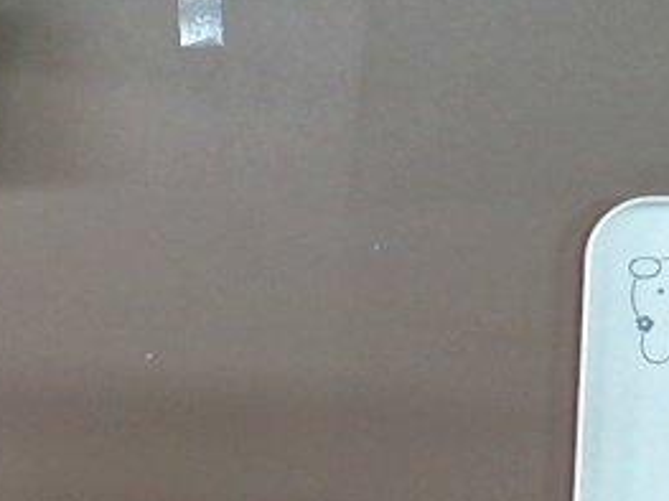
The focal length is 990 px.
**Question:** How far away does pixel (609, 100) sit from the point where this was shot? No need to be exact. Spell it out.
**Answer:** fifty-nine centimetres

**Question:** Can you tell how far pixel (194, 441) is from the camera? No need to be exact. Spell it out.
**Answer:** fifty-seven centimetres

**Question:** Along the viewing direction, how far away is pixel (31, 24)? No need to be exact. Spell it out.
**Answer:** fifty-five centimetres

**Question:** Depth to pixel (141, 174), please. No need to be exact. Spell it out.
**Answer:** fifty-six centimetres

**Question:** How far is it from pixel (141, 174) over to pixel (31, 24)? No need to be exact. Spell it out.
**Answer:** ten centimetres

**Question:** Depth reading at pixel (80, 237)? No need to be exact. Spell it out.
**Answer:** fifty-six centimetres

**Question:** What is the distance between the camera and pixel (87, 278)? No need to be exact. Spell it out.
**Answer:** fifty-six centimetres

**Question:** Based on this photo, what's the distance between pixel (80, 237) and pixel (194, 441)? No need to be exact. Spell it out.
**Answer:** fourteen centimetres

